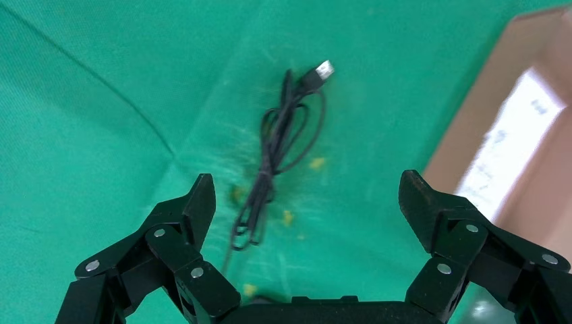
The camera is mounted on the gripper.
Q: Determine whether pixel <314, 205> is positioned at a distance of less than 20 cm from the camera.
A. No
B. Yes
A: A
Q: What's the depth of pixel <377, 30> in this frame?
A. 12.5 cm
B. 123.0 cm
C. 26.8 cm
D. 57.4 cm
A: C
Q: Estimate the distance from the camera to pixel <38, 160>.
A. 54.5 cm
B. 32.7 cm
C. 19.6 cm
A: C
Q: Is it the case that pixel <477, 173> is closer to the camera than pixel <224, 212>?
A. Yes
B. No
A: B
Q: Estimate the camera's range to pixel <214, 164>.
A. 12.6 cm
B. 24.0 cm
A: B
Q: Depth to pixel <82, 96>, please.
A. 19.7 cm
B. 33.4 cm
C. 11.6 cm
D. 6.9 cm
A: A
